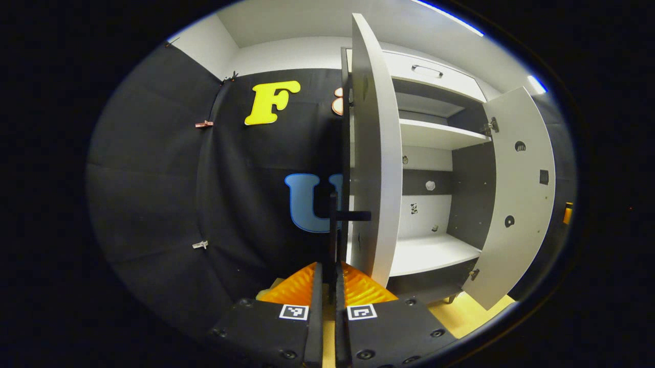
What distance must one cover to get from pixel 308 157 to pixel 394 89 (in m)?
0.222

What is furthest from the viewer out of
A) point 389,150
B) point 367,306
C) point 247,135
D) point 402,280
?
point 247,135

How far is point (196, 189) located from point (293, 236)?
25.7 cm

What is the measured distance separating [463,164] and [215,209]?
526 millimetres

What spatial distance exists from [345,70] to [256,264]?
0.459 m

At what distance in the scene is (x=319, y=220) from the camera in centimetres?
33.9

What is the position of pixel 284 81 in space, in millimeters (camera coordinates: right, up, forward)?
(-109, 304, 328)

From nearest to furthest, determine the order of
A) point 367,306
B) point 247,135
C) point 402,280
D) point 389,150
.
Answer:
point 367,306 → point 389,150 → point 402,280 → point 247,135

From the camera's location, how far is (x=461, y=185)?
0.753 feet

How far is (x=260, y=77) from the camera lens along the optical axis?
327 millimetres

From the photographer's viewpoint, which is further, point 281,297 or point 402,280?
point 402,280

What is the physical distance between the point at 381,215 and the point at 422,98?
232 millimetres

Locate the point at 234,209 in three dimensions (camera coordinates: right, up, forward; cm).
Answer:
(-20.7, -6.1, 32.4)

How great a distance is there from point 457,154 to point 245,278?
58.5 centimetres

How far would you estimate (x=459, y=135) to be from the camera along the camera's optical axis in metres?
0.156

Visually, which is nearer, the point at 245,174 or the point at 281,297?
the point at 281,297

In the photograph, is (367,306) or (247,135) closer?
(367,306)

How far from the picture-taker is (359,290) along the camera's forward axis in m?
0.082

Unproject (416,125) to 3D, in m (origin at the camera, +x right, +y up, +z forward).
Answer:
(0.103, 0.079, 0.157)

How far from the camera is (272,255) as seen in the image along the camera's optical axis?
13.27 inches

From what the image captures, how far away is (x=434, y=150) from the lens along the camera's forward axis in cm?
26.1

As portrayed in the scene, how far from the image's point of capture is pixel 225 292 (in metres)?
0.297

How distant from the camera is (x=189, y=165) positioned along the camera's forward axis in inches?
10.29
